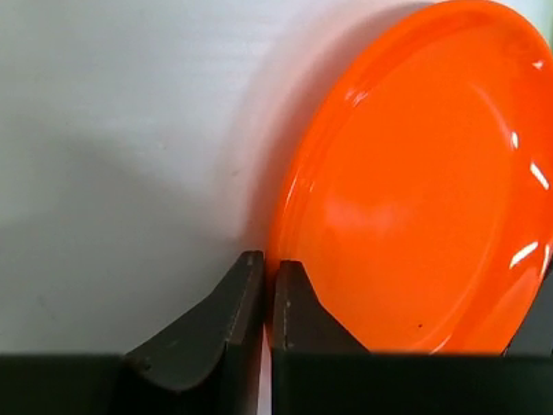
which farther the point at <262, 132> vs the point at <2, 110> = The point at <262, 132>
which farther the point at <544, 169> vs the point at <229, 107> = The point at <544, 169>
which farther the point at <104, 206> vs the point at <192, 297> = The point at <192, 297>
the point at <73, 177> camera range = 12 centimetres
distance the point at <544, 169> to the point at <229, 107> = 15 centimetres
